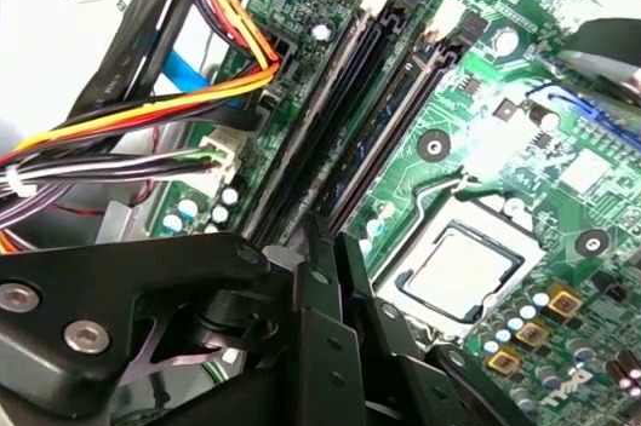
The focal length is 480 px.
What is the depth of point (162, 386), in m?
0.26
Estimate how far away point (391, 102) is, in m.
0.16
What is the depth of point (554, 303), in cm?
19.3
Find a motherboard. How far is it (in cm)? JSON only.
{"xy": [503, 188], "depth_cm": 17.8}
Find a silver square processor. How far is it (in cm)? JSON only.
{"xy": [463, 260], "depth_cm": 18.9}
